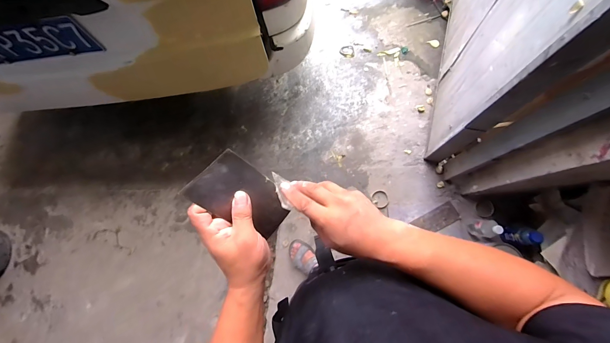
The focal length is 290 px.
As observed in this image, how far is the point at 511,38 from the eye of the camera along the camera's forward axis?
2.494 feet

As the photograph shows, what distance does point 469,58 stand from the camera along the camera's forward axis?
3.472ft

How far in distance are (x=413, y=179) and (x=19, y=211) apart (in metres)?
1.97

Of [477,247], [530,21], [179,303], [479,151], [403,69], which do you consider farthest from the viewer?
[403,69]

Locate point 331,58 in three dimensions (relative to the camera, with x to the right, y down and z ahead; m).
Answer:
(0.163, -0.670, 1.697)

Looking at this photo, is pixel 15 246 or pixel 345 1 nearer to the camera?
pixel 15 246

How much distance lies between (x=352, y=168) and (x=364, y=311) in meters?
1.11

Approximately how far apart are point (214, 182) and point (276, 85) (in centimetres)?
142.7

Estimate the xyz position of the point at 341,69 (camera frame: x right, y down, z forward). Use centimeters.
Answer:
(21.9, -59.8, 167.2)

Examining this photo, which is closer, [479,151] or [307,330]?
[307,330]

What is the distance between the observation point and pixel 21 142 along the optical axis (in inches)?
61.19

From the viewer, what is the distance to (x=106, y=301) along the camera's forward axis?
4.622 feet

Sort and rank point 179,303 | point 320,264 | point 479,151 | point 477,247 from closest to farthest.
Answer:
point 477,247 < point 320,264 < point 479,151 < point 179,303

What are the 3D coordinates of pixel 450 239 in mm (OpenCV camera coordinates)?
(181, 84, 350)

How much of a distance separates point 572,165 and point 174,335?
5.288ft

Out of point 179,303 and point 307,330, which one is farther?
point 179,303

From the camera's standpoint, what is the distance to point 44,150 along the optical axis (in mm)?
1560

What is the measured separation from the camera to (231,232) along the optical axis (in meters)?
0.34

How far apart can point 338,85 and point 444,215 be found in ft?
2.90

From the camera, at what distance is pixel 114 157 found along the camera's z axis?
5.219ft

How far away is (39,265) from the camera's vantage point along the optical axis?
1455mm

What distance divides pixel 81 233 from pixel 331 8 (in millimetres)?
1882

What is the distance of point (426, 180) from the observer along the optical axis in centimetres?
135.4
